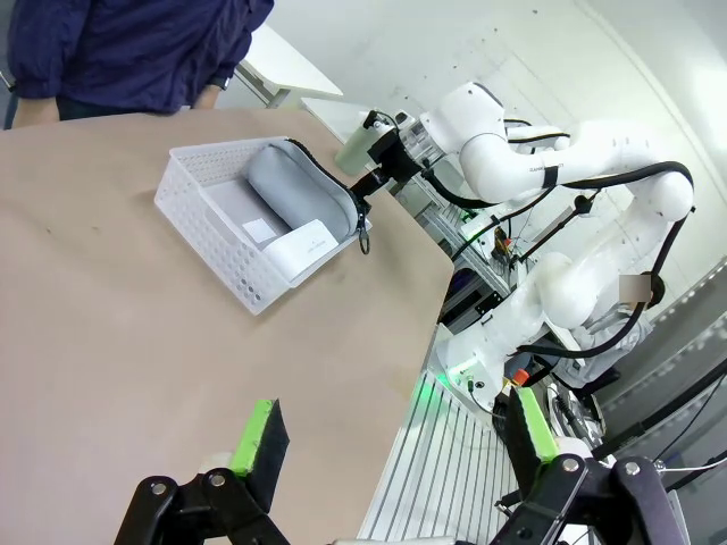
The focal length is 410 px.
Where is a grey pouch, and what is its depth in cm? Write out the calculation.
Location: (303, 193)
Edges: (289, 225), (335, 179)
Size in the image = sqrt((335 - 289)**2 + (225 - 179)**2) = 65 px
Real size ~ 10.0 cm
Distance = focal length * real size / size in the image = 410 * 10.0 / 65 = 63.1 cm
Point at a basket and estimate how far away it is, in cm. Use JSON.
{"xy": [190, 193], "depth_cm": 42.6}
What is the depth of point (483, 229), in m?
1.843
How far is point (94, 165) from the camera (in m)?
0.417
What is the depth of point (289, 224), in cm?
62.7
